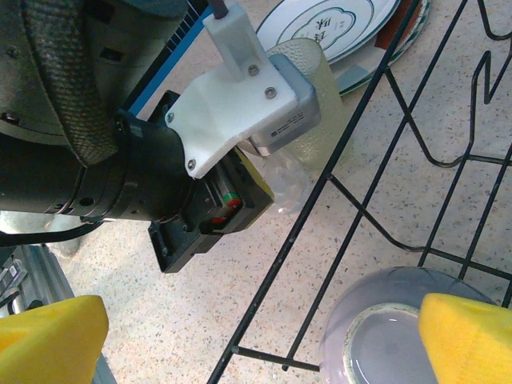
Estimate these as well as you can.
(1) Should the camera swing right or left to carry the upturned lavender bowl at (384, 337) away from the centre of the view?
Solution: Left
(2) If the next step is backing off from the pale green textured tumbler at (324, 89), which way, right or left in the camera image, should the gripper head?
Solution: Left
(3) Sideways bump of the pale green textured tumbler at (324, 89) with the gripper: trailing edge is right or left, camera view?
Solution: Left
